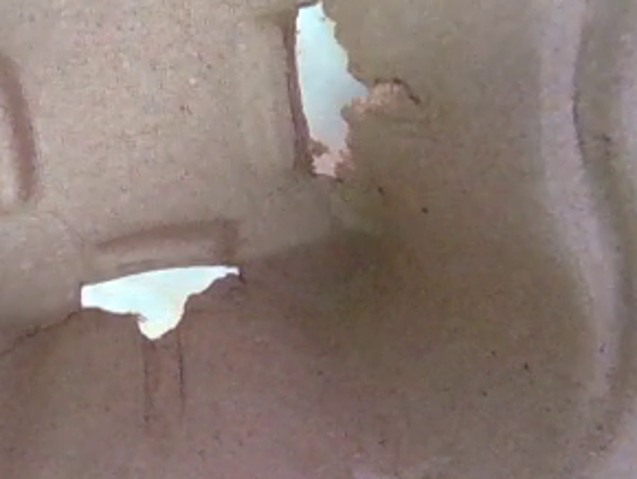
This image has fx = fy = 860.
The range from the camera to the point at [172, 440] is 3.9 in.
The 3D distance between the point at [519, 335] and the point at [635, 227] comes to 0.7 in.
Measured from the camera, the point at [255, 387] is 4.1 in away.
